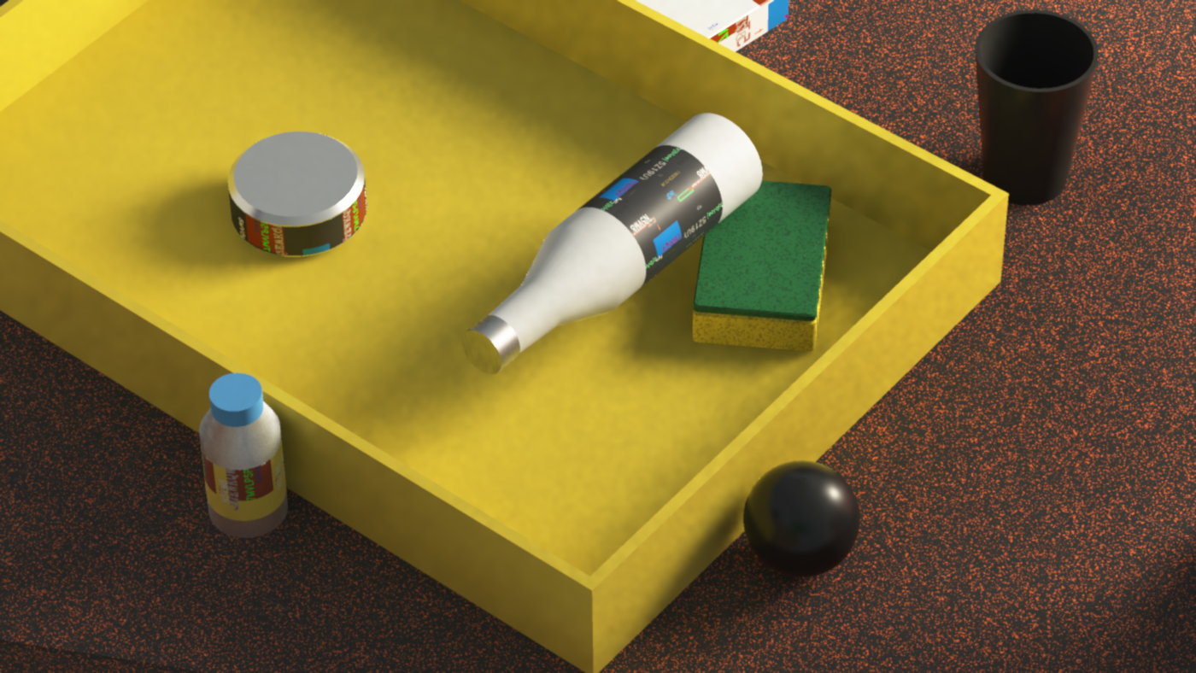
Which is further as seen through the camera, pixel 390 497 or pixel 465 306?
pixel 465 306

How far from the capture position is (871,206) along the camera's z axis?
2450 mm

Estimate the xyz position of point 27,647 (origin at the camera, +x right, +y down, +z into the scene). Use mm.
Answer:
(-323, 176, 2228)

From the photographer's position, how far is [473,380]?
2.364 m

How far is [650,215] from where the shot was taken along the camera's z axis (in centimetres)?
232.7

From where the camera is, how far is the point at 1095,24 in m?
2.588

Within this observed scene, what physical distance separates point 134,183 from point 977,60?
53.7 centimetres

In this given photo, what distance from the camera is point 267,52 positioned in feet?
8.439

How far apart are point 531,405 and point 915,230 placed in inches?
10.75

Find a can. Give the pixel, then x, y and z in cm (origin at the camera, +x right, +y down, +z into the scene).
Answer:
[297,194], at (-18.5, -8.8, 242.8)

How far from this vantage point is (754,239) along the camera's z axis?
7.871 ft

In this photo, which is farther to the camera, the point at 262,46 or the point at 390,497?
the point at 262,46

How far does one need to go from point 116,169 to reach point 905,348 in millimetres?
523

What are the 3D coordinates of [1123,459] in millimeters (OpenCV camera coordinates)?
(310, 72, 2319)

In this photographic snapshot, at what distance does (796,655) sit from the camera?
2217mm

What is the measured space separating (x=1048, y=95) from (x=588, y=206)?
294 millimetres

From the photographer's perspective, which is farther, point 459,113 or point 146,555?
point 459,113

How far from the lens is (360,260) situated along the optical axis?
2.437 meters

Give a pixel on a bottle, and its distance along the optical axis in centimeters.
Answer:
[623,237], 231.3 centimeters
